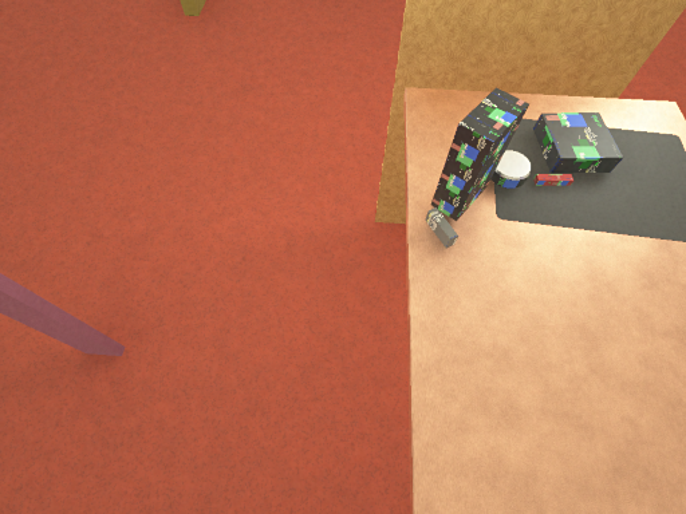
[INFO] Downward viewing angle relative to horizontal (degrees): 60
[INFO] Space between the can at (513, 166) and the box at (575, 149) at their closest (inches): 2.3
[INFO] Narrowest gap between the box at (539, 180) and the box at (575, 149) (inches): 0.6
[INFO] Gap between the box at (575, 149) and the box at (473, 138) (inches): 6.1
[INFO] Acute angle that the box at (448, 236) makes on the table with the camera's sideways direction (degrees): 63
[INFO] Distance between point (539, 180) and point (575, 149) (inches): 4.1
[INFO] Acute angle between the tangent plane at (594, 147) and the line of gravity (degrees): 90
